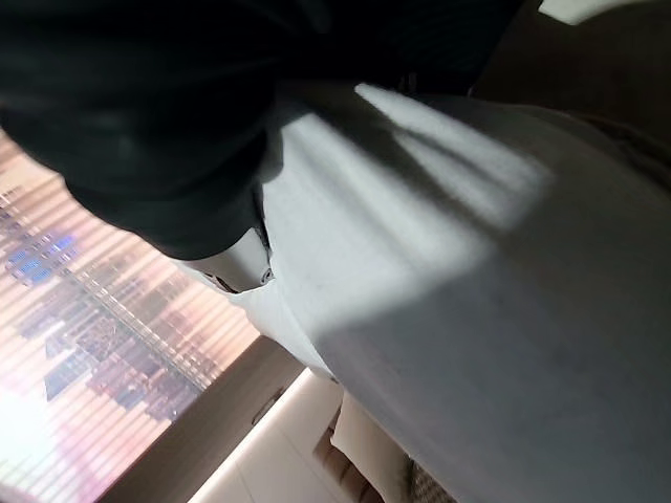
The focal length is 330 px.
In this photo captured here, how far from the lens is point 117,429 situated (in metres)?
0.95

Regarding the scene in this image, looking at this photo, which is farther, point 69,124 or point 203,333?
point 203,333

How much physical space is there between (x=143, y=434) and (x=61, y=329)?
0.38 metres

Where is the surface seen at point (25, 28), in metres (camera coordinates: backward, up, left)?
(-0.077, 0.057, 0.070)

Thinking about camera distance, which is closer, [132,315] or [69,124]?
[69,124]

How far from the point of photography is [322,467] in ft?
2.94

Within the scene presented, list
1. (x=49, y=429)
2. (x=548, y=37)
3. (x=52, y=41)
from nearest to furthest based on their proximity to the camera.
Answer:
(x=52, y=41) < (x=548, y=37) < (x=49, y=429)

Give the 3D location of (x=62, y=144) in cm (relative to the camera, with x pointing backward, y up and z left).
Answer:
(-7.6, 2.8, 5.9)

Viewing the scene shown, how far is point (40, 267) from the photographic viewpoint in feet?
2.80

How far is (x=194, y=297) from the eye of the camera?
1.07 m

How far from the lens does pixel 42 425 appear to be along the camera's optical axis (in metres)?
0.86

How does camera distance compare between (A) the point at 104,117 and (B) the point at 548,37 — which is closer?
(A) the point at 104,117

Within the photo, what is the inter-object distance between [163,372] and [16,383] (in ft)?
1.12

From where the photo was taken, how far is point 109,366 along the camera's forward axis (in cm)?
94.0

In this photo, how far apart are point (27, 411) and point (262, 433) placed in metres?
0.61

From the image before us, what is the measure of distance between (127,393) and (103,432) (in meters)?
0.11

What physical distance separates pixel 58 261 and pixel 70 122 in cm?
99.9

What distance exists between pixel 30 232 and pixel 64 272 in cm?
12.5

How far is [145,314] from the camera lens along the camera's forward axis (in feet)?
3.26

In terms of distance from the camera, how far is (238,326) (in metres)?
1.16

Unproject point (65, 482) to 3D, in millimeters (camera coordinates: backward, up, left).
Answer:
(-881, -576, 680)

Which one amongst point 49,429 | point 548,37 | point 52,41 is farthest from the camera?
point 49,429

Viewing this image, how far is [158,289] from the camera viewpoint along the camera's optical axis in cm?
101.2
